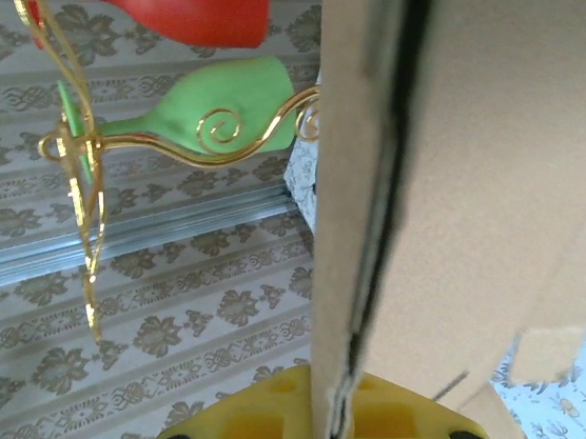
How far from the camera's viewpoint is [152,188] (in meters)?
0.671

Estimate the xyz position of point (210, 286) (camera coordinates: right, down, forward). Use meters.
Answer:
(-0.142, 0.116, 0.714)

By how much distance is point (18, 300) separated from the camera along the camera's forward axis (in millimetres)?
632

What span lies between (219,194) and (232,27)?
447mm

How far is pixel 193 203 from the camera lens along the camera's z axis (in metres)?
0.748

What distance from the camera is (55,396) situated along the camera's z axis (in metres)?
0.576

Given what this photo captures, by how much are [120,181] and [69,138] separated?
371mm

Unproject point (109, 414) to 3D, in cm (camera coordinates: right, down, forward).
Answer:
(-25.8, 27.4, 57.8)

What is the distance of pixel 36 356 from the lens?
597 mm

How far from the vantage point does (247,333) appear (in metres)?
0.686

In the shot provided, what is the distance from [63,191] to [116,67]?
0.216 meters

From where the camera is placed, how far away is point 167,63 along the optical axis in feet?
1.624

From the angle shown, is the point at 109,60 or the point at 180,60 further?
the point at 180,60

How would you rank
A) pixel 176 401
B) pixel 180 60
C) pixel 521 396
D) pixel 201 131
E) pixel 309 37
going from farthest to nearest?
1. pixel 176 401
2. pixel 309 37
3. pixel 180 60
4. pixel 521 396
5. pixel 201 131

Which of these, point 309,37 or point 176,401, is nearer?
point 309,37

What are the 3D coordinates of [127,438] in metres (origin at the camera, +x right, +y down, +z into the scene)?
(-0.229, 0.303, 0.567)

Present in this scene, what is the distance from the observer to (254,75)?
0.339 m

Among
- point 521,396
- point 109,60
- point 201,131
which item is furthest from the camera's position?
point 109,60

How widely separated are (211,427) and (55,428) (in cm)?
62.9

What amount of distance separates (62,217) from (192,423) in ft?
2.152

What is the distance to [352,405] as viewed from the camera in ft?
0.229

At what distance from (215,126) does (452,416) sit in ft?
0.937

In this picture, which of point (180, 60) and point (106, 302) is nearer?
point (180, 60)
